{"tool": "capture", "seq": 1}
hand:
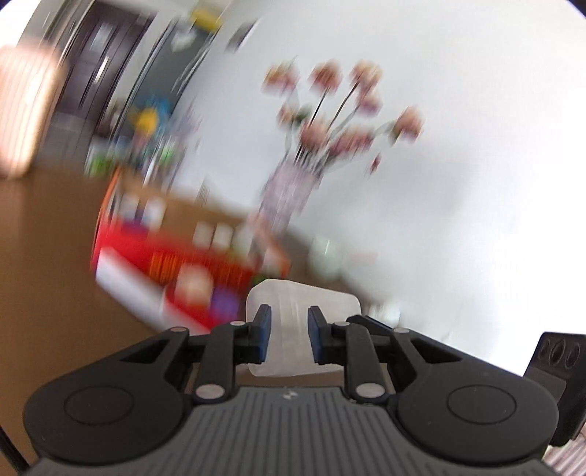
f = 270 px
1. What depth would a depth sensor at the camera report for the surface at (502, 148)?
54.5 centimeters
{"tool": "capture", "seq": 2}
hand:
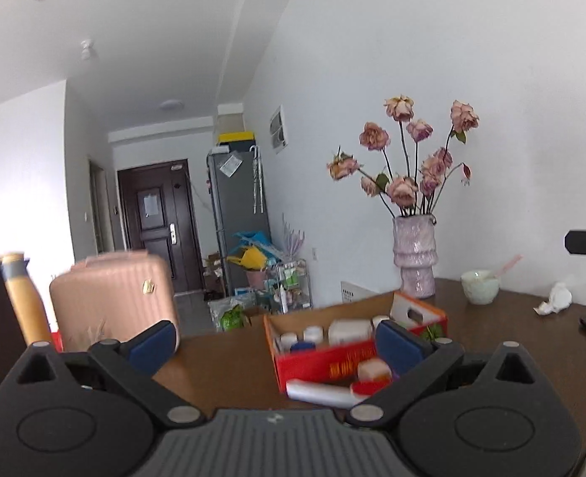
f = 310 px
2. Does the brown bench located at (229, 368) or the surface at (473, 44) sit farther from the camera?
the surface at (473, 44)
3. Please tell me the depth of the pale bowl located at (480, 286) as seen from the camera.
67.7 centimeters
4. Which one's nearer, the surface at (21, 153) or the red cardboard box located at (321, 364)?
the red cardboard box located at (321, 364)
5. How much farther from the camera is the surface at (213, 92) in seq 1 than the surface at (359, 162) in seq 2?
43.9 centimeters
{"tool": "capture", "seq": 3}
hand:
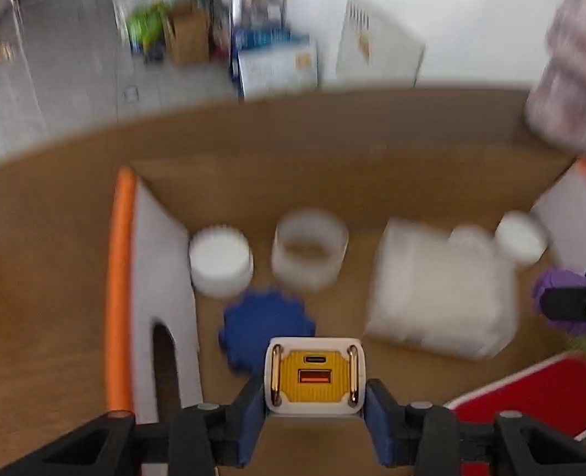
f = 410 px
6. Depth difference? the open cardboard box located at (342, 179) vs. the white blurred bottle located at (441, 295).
4.7 centimeters
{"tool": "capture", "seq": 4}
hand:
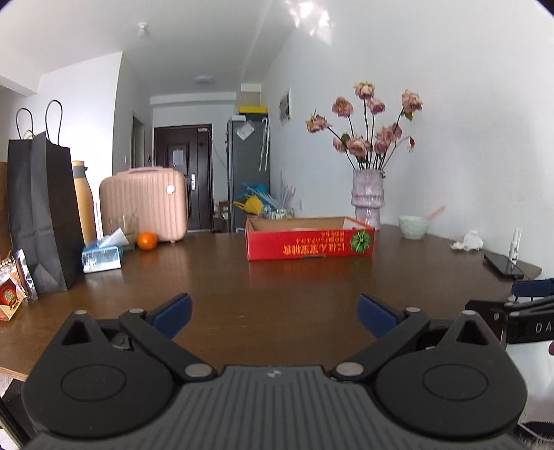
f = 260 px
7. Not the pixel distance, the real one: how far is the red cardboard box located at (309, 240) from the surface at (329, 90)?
141.8 centimeters
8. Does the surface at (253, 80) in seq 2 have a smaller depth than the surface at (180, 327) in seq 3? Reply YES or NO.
NO
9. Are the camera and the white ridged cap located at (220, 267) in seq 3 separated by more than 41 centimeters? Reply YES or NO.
NO
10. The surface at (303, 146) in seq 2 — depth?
211.8 centimeters
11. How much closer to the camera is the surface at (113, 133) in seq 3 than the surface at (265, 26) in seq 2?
176.0 centimeters
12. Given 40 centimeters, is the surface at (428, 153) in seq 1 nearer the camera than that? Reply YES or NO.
NO
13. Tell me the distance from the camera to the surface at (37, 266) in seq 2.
213.8 centimeters
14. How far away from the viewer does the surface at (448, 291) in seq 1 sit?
62.6 centimeters
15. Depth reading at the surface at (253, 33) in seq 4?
223.6 centimeters
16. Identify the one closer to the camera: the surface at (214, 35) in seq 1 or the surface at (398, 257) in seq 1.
the surface at (398, 257) in seq 1
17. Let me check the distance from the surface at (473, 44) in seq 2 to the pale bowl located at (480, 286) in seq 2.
68.3 centimeters
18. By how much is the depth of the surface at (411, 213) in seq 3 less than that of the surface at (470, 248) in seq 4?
31.8 centimeters
